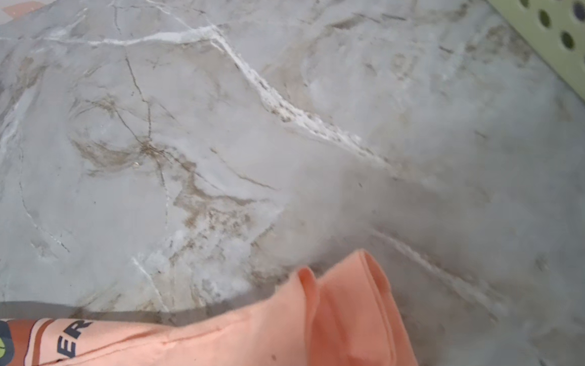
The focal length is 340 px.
> Which is at a greater distance from the camera, the spot at pixel [164, 43] or the spot at pixel [387, 118]?
The spot at pixel [164, 43] is more distant.
> Which is at a greater distance from the camera, the spot at pixel [199, 306] or the spot at pixel [300, 307]?
The spot at pixel [199, 306] is more distant.
> Which is at a greater distance from the camera, the spot at pixel [125, 32] or the spot at pixel [526, 161]?
The spot at pixel [125, 32] is more distant.
> Find the distance between the spot at pixel [183, 339] and the camera. Roughly is fine.
It's 18 centimeters away.
